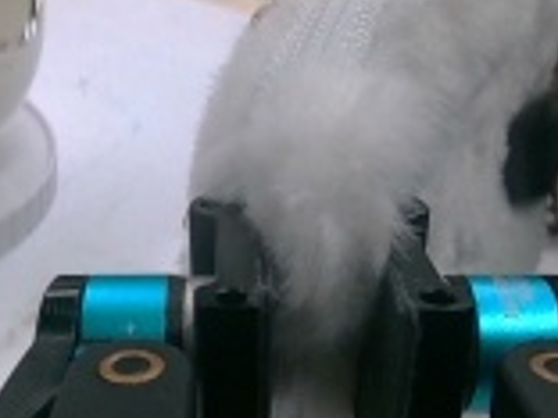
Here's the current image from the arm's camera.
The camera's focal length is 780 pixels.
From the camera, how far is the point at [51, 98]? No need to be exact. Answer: 40 centimeters.
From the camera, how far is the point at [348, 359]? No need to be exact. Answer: 10 centimeters.
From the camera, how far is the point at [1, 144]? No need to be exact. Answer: 32 centimeters.
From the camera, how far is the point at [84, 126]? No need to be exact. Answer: 37 centimeters.
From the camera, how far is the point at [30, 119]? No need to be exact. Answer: 34 centimeters.
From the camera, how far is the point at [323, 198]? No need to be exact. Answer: 10 centimeters.
